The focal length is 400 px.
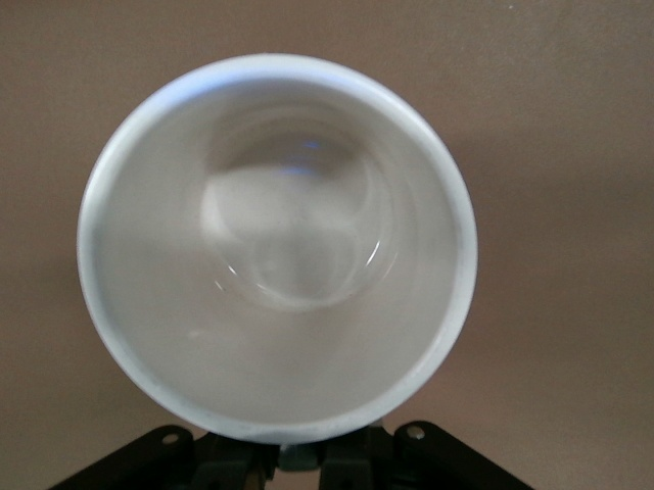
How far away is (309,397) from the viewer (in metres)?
0.117

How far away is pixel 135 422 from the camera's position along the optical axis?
0.254 m

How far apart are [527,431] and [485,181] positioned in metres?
0.161

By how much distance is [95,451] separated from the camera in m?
0.260

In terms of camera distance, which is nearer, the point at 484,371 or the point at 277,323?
the point at 277,323

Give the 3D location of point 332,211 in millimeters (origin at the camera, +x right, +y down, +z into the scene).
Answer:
(1, -15, 171)

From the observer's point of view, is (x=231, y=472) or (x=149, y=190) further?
(x=149, y=190)

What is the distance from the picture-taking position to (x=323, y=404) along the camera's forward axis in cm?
11.2

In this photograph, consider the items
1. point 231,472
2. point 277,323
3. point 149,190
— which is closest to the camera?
point 231,472

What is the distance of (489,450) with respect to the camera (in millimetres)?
249

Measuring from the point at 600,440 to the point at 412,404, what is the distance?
12.1 centimetres

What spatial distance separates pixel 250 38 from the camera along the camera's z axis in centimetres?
20.6

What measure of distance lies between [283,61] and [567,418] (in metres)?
0.266

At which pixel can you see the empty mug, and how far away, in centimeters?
[277,245], 17.3 centimeters

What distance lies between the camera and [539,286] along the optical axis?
8.96 inches

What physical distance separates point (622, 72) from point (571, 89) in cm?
2.6

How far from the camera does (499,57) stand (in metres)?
0.203

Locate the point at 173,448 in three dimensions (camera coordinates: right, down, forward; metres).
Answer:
(-0.042, 0.054, 0.105)
